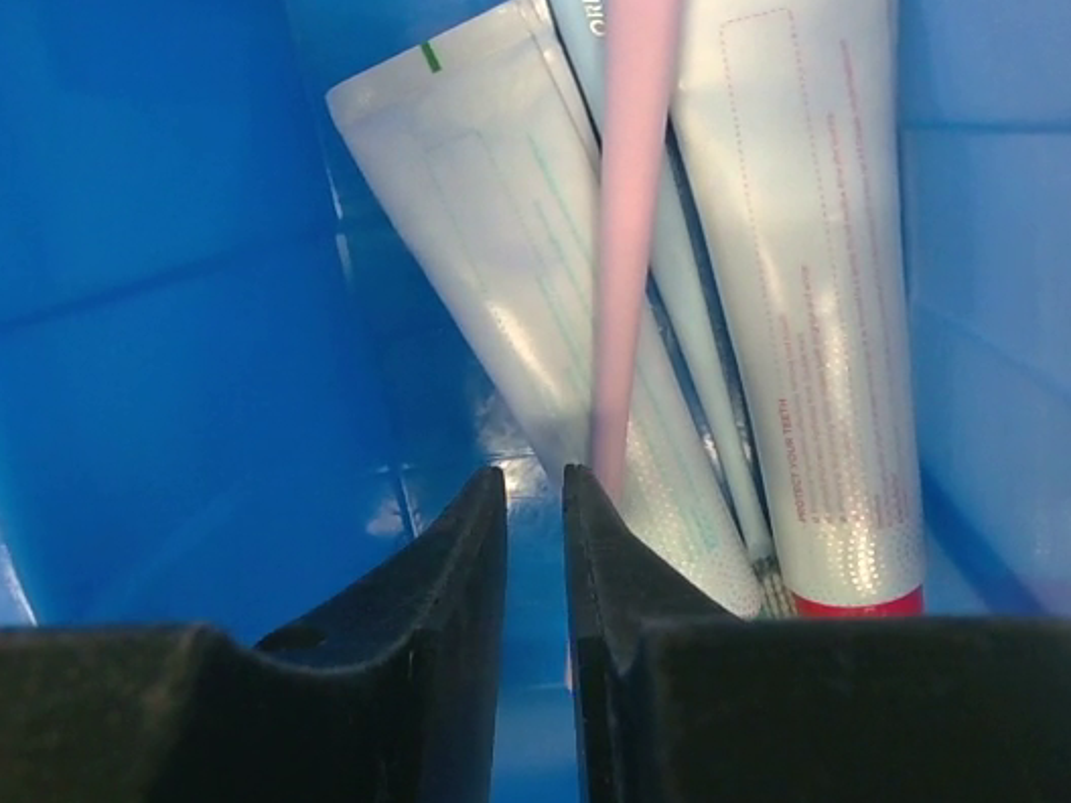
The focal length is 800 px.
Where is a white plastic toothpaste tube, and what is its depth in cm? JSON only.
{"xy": [783, 108], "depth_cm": 15.3}
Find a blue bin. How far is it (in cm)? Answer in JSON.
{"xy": [183, 418], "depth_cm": 12.0}
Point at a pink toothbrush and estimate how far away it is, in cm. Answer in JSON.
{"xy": [629, 104], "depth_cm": 15.4}
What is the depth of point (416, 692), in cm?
6.4
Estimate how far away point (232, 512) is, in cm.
13.0
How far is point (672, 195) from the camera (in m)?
0.166
